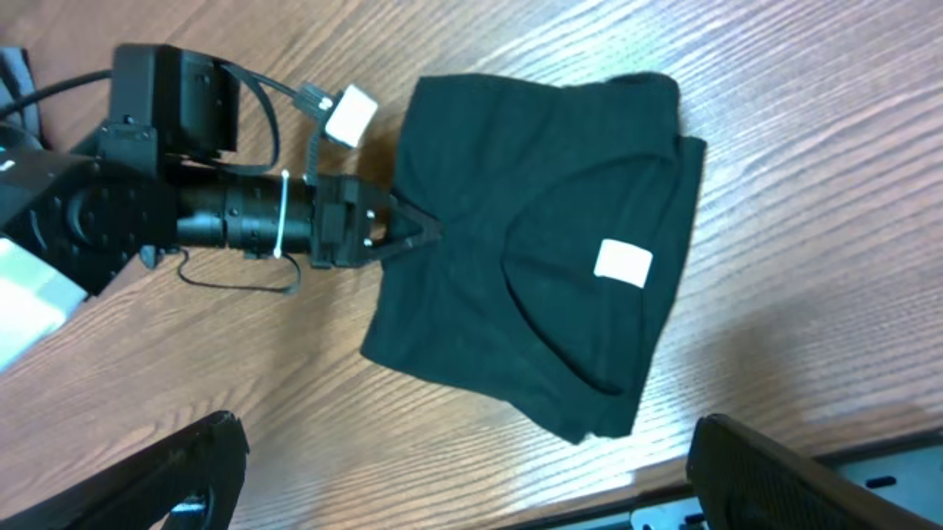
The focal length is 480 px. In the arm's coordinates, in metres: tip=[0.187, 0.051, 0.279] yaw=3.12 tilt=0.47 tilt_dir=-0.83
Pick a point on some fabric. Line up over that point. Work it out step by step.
Fabric: at (548, 170)
Going straight down, the gripper lands at: (592, 278)
Offset right in the image ≈ -0.034 m
Offset up in the image ≈ 0.079 m
Image right, in the arm's axes = (cos(yaw), sin(yaw)) = (cos(3.12), sin(3.12)) = (-1.000, 0.022)
Image up, in the arm's axes = (-sin(yaw), cos(yaw)) = (-0.022, -1.000)
Move = offset right · image right + offset up · image up = -0.034 · (-1.000, 0.022) + 0.079 · (-0.022, -1.000) = (0.032, -0.080) m
Target = tip + move = (0.187, 0.051) + (0.032, -0.080) = (0.219, -0.029) m
Distance to move = √(0.032² + (-0.080)²) = 0.086 m
Lined up already (within 0.02 m)? 0.086 ≥ 0.02, so no
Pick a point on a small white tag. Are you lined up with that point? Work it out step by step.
Small white tag: at (624, 262)
Going straight down, the gripper lands at: (592, 278)
Offset right in the image ≈ 0.022 m
Offset up in the image ≈ 0.012 m
Image right, in the arm's axes = (cos(yaw), sin(yaw)) = (cos(3.12), sin(3.12)) = (-1.000, 0.022)
Image up, in the arm's axes = (-sin(yaw), cos(yaw)) = (-0.022, -1.000)
Move = offset right · image right + offset up · image up = 0.022 · (-1.000, 0.022) + 0.012 · (-0.022, -1.000) = (-0.022, -0.012) m
Target = tip + move = (0.187, 0.051) + (-0.022, -0.012) = (0.165, 0.039) m
Distance to move = √((-0.022)² + (-0.012)²) = 0.025 m
Lined up (within 0.02 m)? 0.025 ≥ 0.02, so no
